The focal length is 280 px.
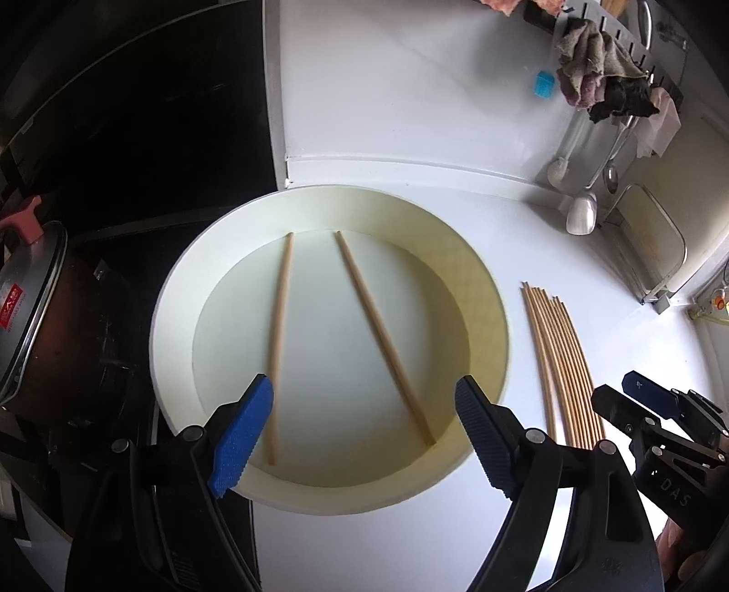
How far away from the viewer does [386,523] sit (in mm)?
183

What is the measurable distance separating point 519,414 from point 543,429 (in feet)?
0.12

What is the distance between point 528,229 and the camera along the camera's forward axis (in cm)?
40.5

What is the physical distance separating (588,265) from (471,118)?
1.066 ft

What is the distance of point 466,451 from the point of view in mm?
149

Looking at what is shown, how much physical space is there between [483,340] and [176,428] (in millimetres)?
250

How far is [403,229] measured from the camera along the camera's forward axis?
0.29m

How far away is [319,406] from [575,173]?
585 millimetres

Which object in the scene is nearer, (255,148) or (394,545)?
(394,545)

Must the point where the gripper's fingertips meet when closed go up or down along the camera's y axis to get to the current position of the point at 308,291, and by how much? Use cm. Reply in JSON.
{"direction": "up", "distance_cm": 4.8}

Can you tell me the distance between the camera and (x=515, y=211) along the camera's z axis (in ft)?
1.41

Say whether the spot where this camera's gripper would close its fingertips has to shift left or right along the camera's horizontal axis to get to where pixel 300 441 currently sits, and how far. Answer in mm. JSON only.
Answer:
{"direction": "left", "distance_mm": 49}

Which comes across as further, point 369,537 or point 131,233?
point 131,233

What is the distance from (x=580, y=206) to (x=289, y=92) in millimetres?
507

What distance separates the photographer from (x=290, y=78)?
0.27m

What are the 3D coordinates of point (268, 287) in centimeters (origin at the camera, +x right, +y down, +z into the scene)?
(-9.5, -1.8, 26.7)

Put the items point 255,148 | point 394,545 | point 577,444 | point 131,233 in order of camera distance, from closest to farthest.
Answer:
point 394,545 → point 577,444 → point 255,148 → point 131,233

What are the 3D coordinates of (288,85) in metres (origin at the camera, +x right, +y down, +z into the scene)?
(-0.103, -0.296, 0.282)

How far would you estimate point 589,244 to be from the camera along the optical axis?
419 mm

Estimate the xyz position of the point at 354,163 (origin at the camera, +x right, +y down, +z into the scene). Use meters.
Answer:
(-0.015, -0.219, 0.393)

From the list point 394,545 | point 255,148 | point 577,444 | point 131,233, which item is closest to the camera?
point 394,545

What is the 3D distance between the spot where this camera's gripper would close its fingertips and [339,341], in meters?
0.12

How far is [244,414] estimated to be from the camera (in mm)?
83

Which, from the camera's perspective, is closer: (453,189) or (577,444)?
(577,444)

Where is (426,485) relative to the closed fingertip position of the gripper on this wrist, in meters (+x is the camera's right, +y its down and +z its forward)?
(0.037, 0.072, 0.008)

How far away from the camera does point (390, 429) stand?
0.21 metres

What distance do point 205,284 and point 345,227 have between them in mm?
166
